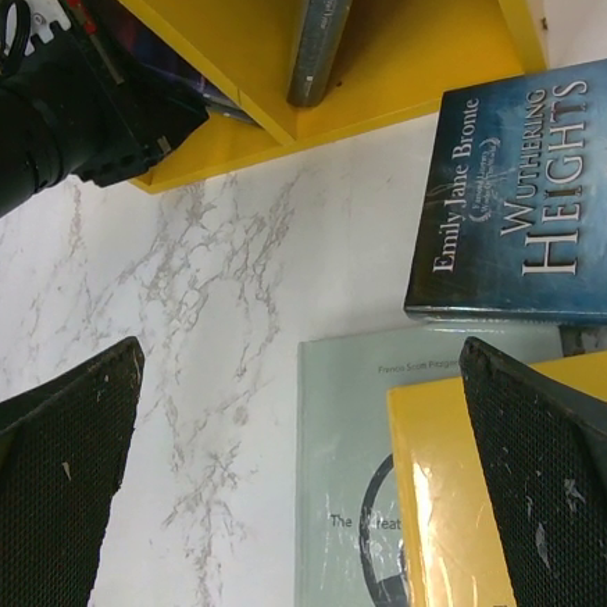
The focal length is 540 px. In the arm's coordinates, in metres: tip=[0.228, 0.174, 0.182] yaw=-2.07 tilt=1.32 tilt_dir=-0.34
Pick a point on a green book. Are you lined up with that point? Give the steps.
Green book: pixel (350, 561)
Spot straight below the gripper: (483, 423)
Error right in the image ≈ -0.071 m
Error up in the image ≈ -0.066 m
Image right, in the arm's axes = (cos(yaw), sin(yaw)) = (cos(-2.07), sin(-2.07)) = (-0.479, -0.878)
Image up, in the arm's axes = (-sin(yaw), cos(yaw)) = (0.878, -0.479)
Move = error right * image right + error up * image up = -0.071 * (-0.479, -0.878) + (-0.066) * (0.878, -0.479) = (-0.024, 0.094) m
New position = tip + move = (0.228, 0.174) + (-0.024, 0.094) = (0.204, 0.268) m
Length of the move = sqrt((-0.024)^2 + 0.094^2) = 0.097 m
Lined up (within 0.02 m)? 0.097 >= 0.02, so no
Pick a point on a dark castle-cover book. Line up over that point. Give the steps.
Dark castle-cover book: pixel (591, 186)
Spot straight below the gripper: (483, 423)
Error right in the image ≈ 0.076 m
Error up in the image ≈ 0.099 m
Image right, in the arm's axes = (cos(yaw), sin(yaw)) = (cos(-2.07), sin(-2.07)) = (-0.479, -0.878)
Image up, in the arm's axes = (-sin(yaw), cos(yaw)) = (0.878, -0.479)
Move = error right * image right + error up * image up = 0.076 * (-0.479, -0.878) + 0.099 * (0.878, -0.479) = (0.051, -0.114) m
New position = tip + move = (0.228, 0.174) + (0.051, -0.114) = (0.279, 0.060) m
Length of the move = sqrt(0.051^2 + (-0.114)^2) = 0.125 m
Lined up to begin with (within 0.02 m)? 0.125 >= 0.02, so no
